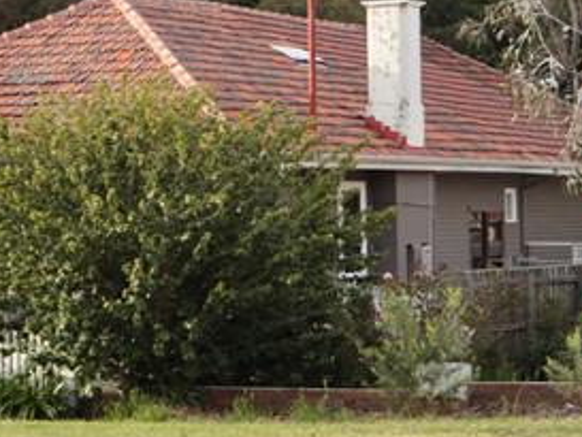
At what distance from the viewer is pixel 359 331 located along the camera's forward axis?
22.7 m

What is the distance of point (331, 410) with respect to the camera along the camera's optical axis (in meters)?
20.9

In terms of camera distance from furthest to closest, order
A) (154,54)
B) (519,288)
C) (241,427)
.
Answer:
(154,54) > (519,288) > (241,427)

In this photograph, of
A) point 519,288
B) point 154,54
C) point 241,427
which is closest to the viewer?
point 241,427

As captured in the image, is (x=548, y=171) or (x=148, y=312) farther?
(x=548, y=171)

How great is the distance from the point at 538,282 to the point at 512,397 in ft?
21.4

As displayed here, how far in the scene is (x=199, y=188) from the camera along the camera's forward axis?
22.0 meters

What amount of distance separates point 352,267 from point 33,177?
355 cm

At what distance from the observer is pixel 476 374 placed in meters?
23.1

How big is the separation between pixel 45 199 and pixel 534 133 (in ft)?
57.4

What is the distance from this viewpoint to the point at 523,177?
36702mm

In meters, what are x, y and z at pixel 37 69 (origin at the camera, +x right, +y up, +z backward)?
(-3.90, 2.29, -33.19)

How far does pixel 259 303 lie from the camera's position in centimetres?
2191

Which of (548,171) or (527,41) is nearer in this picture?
(527,41)

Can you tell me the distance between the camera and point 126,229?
70.8 ft

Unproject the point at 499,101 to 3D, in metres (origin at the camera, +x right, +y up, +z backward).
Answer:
(3.75, 2.11, -39.02)

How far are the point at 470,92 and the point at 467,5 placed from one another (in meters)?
19.1

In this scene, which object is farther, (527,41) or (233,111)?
(233,111)

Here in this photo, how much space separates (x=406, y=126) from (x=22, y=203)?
11710 millimetres

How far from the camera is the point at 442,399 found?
2093cm

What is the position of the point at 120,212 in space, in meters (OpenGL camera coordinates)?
(-1.72, 0.06, -21.87)

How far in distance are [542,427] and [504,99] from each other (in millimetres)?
20805

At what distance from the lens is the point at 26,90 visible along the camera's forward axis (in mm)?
32362
